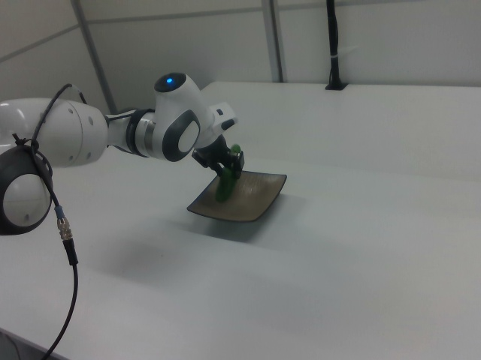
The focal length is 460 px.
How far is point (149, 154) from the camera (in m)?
0.939
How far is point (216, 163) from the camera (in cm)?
118.6
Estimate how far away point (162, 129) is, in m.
0.903
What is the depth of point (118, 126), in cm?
93.6
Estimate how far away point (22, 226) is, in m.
0.581
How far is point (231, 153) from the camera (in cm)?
110.6
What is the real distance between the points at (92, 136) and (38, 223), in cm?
17.0
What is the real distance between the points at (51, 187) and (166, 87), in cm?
37.0
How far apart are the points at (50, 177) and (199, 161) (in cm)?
56.5
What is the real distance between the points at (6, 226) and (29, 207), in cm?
3.6
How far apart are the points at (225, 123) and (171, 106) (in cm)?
15.6
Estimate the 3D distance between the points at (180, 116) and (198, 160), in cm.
25.9
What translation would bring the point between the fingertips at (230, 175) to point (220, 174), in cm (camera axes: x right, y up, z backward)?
-2.6, 0.2, -0.3
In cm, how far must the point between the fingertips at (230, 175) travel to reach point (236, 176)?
3.3
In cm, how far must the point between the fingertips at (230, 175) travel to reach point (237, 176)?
3.4
